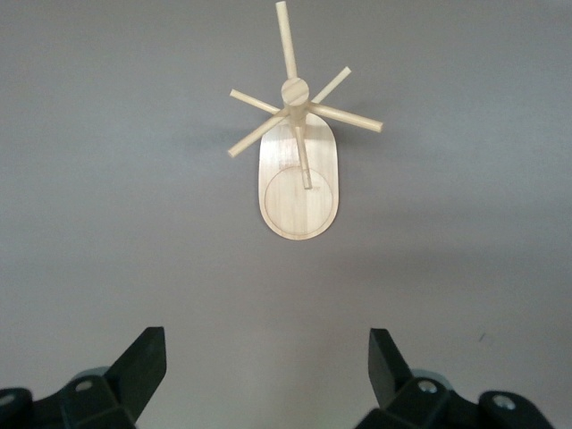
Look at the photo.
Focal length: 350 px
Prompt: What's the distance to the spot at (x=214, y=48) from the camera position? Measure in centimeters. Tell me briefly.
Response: It's about 58.5 cm away.

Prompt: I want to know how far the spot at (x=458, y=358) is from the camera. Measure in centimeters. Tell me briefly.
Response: 64.0 cm from the camera.

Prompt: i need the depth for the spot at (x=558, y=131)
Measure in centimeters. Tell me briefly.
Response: Its depth is about 58.5 cm.

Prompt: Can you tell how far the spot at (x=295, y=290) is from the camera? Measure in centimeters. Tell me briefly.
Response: Somewhere near 63.3 cm.

